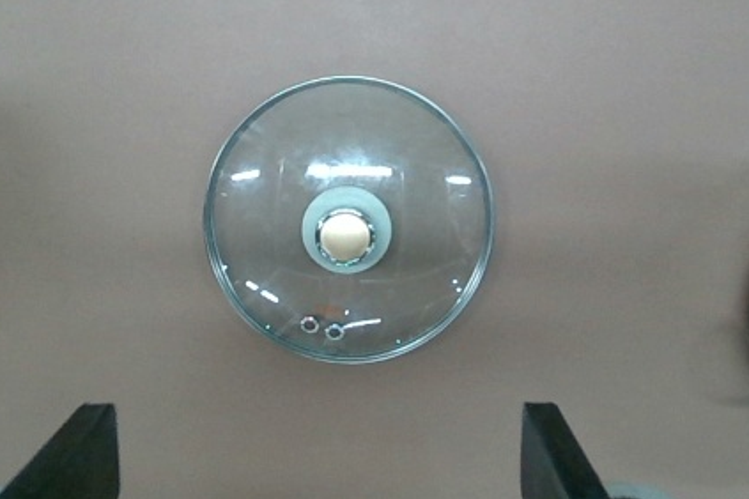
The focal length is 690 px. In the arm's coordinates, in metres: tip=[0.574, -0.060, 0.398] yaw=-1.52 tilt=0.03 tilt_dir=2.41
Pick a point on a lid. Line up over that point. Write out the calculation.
Lid: at (349, 200)
Spot straight below the gripper: (364, 181)
Error right in the image ≈ -0.012 m
Error up in the image ≈ -0.012 m
Image right, in the arm's axes = (cos(yaw), sin(yaw)) = (cos(-1.52), sin(-1.52)) = (0.051, -0.999)
Image up, in the arm's axes = (-sin(yaw), cos(yaw)) = (0.999, 0.051)
Move = error right × image right + error up × image up = -0.012 × (0.051, -0.999) + (-0.012) × (0.999, 0.051) = (-0.013, 0.011) m
New position = tip + move = (0.574, -0.060) + (-0.013, 0.011) = (0.561, -0.049) m
Length of the move = √((-0.013)² + 0.011²) = 0.017 m
Lined up before moving (within 0.02 m)? 0.017 < 0.02, so yes
